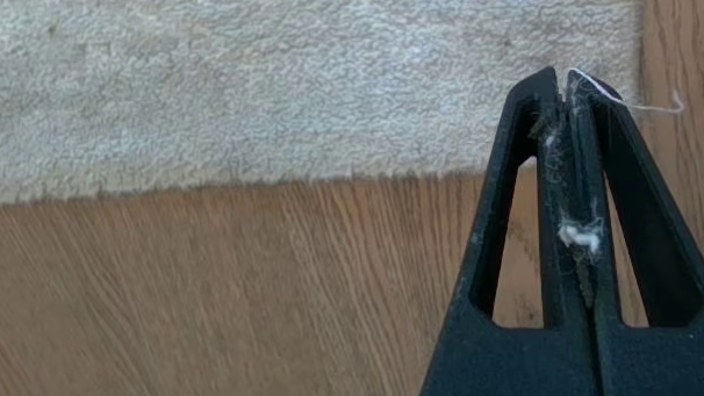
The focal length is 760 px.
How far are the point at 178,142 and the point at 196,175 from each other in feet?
0.080

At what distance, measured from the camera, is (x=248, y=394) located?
60.5 centimetres

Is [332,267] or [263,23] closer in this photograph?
[263,23]

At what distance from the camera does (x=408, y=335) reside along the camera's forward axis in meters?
0.546

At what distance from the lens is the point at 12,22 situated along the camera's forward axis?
1.585 feet

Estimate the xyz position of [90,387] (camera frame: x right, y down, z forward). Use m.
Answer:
(-0.197, 0.145, 0.638)

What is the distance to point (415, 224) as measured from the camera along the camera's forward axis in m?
0.501

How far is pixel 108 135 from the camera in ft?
1.658

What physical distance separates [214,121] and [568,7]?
227mm

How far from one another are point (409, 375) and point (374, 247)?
11.2 cm

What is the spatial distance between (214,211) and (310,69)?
0.135 m

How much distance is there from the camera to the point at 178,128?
490 millimetres

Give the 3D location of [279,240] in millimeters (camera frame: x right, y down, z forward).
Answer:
(-47, 29, 530)

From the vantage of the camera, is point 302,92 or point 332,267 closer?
point 302,92

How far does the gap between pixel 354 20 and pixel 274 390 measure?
0.999 feet

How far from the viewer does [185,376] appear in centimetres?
61.0

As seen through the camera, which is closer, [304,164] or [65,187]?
[304,164]

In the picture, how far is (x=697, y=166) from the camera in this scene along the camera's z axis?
43.9cm

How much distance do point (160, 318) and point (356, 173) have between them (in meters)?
0.210

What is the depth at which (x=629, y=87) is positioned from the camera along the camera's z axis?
16.33 inches

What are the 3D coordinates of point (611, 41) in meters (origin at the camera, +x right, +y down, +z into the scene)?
(0.145, -0.088, 0.398)
